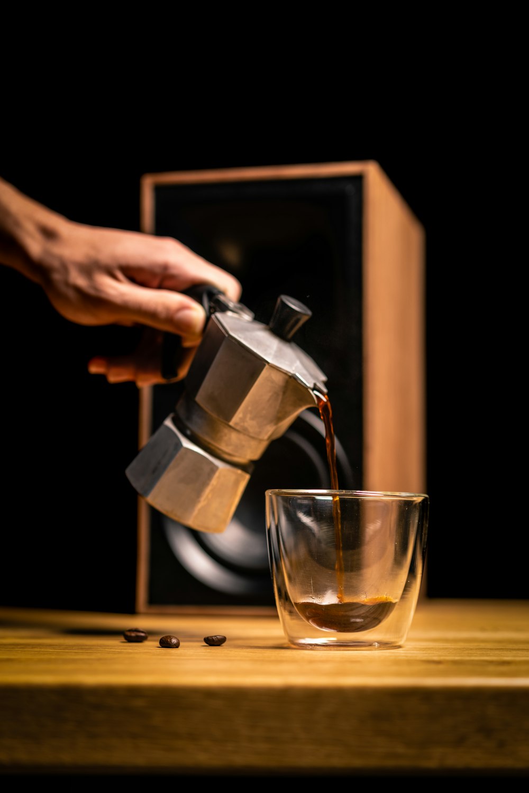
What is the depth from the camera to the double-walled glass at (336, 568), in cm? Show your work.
Edge pixels: (270, 566), (423, 566)
Real span across the line of sight ≈ 10.2 cm
Span in pixels = 423 − 270 = 153 px
Focal length ≈ 940 px
Depth = focal length × real span / span in pixels = 940 × 10.2 / 153 = 62.7 cm
